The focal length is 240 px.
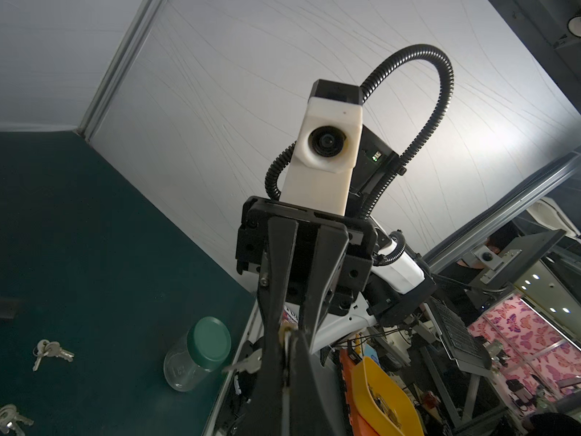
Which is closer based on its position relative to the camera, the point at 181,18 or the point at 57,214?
the point at 57,214

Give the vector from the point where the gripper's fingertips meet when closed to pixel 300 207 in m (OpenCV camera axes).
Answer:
(0.012, -0.056, 0.095)

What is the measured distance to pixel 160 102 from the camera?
0.699 metres

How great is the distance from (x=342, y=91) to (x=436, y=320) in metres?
0.710

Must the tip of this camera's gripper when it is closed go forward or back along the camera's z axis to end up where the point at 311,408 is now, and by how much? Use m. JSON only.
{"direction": "back", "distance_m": 0.034}

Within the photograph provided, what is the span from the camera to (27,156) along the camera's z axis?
534 millimetres

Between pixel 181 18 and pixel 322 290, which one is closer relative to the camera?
pixel 322 290

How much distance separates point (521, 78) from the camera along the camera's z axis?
592 millimetres

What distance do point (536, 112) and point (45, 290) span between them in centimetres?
109.7

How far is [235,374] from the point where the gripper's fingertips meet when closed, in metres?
0.557

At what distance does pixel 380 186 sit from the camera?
0.806 feet

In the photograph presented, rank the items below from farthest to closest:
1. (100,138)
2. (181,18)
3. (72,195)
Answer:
1. (100,138)
2. (181,18)
3. (72,195)

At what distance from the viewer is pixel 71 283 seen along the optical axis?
1.447 ft

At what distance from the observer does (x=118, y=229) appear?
0.586 metres

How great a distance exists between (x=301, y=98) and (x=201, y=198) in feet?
1.372

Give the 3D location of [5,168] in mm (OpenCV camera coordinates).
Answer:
(-592, -97, 480)

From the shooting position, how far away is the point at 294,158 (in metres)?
0.173

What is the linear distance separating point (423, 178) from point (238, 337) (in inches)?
25.06

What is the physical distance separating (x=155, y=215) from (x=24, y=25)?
0.448 m

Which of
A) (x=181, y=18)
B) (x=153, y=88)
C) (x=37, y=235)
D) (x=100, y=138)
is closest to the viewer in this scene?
(x=37, y=235)

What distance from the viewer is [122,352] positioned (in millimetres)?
433

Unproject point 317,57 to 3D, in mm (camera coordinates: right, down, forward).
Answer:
(68, -388, 623)

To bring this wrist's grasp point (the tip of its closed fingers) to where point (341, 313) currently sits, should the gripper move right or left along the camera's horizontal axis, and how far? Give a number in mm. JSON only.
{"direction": "right", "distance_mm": 43}

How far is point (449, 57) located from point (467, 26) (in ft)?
0.215

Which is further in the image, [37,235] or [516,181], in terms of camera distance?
[516,181]

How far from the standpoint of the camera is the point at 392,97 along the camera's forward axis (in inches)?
24.85

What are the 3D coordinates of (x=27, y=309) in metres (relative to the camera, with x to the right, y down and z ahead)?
(-0.413, 0.135, 0.373)
